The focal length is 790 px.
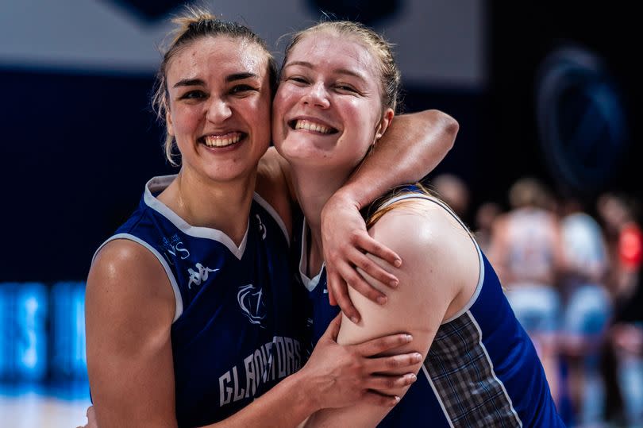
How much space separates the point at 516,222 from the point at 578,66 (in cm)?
374

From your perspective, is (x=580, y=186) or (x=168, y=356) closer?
(x=168, y=356)

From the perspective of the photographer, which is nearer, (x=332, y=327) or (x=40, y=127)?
(x=332, y=327)

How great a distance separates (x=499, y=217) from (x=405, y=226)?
17.3ft

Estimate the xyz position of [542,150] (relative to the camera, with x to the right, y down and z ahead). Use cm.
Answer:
(254, -73, 908)

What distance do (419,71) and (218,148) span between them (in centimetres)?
651

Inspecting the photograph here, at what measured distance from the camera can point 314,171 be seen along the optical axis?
6.77ft

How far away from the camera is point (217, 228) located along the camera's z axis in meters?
2.09

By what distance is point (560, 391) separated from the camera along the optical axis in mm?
6344

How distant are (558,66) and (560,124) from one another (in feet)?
2.18

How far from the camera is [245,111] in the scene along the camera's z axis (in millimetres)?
2033

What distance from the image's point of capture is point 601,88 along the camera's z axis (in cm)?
908

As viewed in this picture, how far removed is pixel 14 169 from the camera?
261 inches

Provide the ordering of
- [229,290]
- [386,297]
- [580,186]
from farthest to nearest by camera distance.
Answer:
[580,186] → [229,290] → [386,297]

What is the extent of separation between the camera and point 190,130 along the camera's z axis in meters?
2.03

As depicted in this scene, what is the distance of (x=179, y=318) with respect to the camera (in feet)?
6.24

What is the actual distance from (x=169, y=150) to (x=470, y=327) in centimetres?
104

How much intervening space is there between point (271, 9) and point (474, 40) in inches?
93.7

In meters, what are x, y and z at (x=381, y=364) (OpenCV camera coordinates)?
(0.13, 0.32, 1.70)

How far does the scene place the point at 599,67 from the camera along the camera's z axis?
9102 mm

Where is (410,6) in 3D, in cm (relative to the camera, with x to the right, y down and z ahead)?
(93, -216, 825)

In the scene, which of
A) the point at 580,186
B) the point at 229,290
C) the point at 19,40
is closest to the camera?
the point at 229,290

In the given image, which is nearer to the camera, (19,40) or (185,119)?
(185,119)
